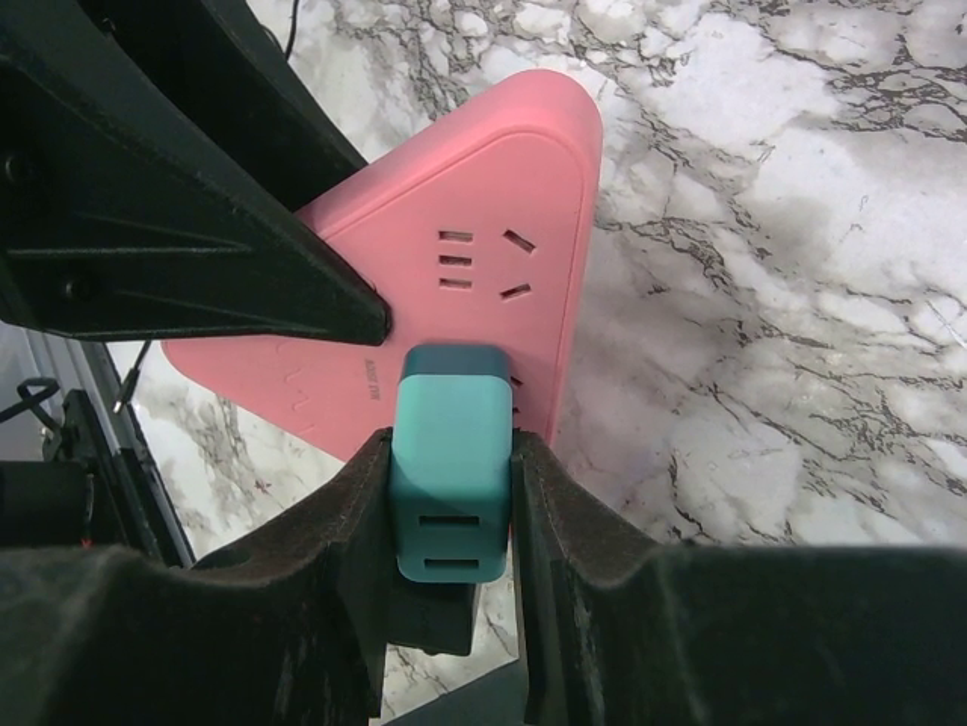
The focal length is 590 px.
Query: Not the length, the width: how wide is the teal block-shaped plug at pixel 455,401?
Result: About 24 mm
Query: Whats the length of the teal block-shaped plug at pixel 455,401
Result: About 55 mm
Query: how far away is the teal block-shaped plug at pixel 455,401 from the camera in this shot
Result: About 131 mm
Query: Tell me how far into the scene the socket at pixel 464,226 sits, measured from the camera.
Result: About 128 mm
